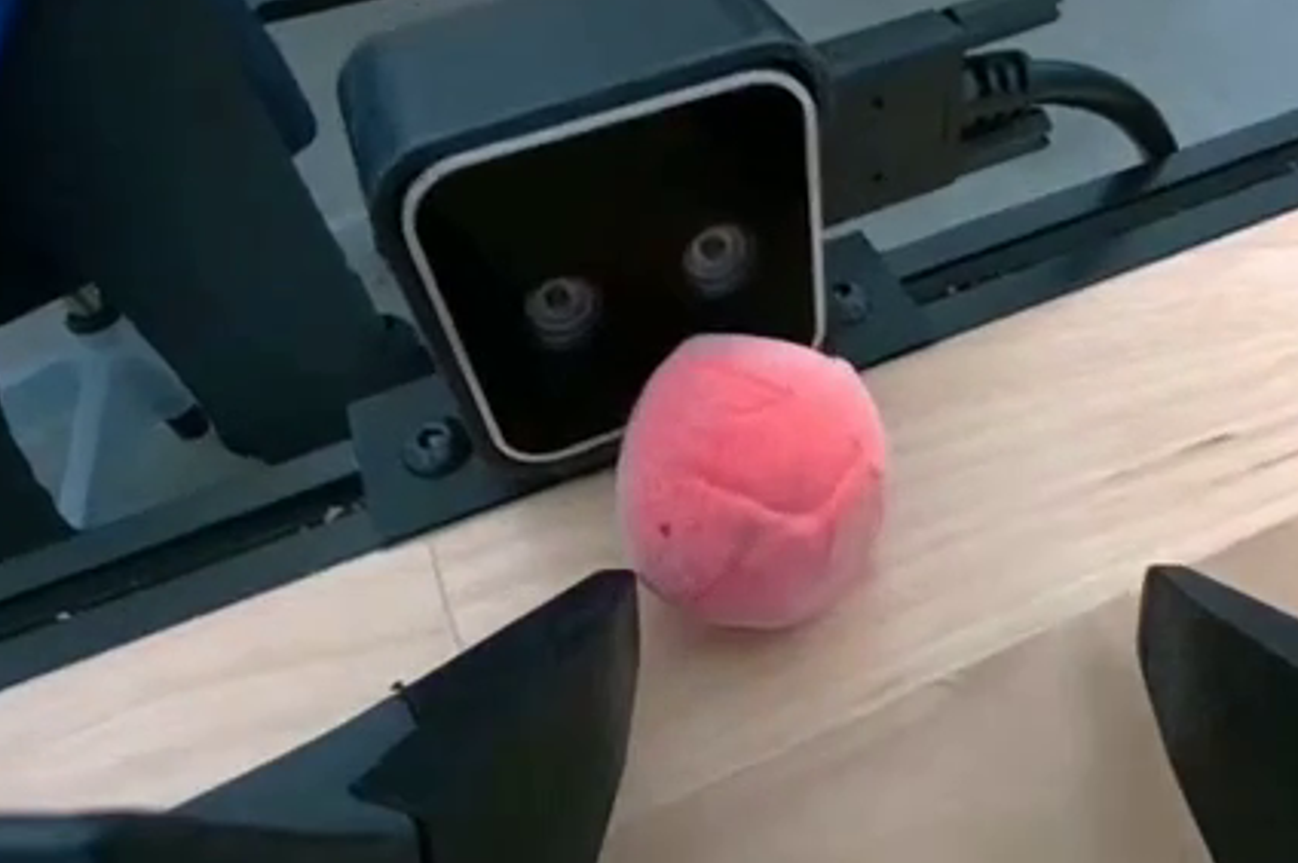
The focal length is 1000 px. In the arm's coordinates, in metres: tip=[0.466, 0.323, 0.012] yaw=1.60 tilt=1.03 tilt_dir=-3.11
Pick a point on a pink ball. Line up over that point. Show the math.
Pink ball: pixel (751, 478)
Where the gripper would land: (880, 642)
Gap right in the image ≈ -0.015 m
Gap up in the image ≈ 0.006 m
Image right, in the arm's axes = (cos(yaw), sin(yaw)) = (cos(1.60), sin(1.60)) = (-0.029, 1.000)
Image up, in the arm's axes = (-sin(yaw), cos(yaw)) = (-1.000, -0.029)
Move = gap right × image right + gap up × image up = -0.015 × (-0.029, 1.000) + 0.006 × (-1.000, -0.029) = (-0.006, -0.015) m
New position = tip + move = (0.466, 0.323) + (-0.006, -0.015) = (0.460, 0.308) m
Length of the move = √((-0.006)² + (-0.015)²) = 0.016 m
Already lined up (within 0.02 m)? 0.016 < 0.02, so yes
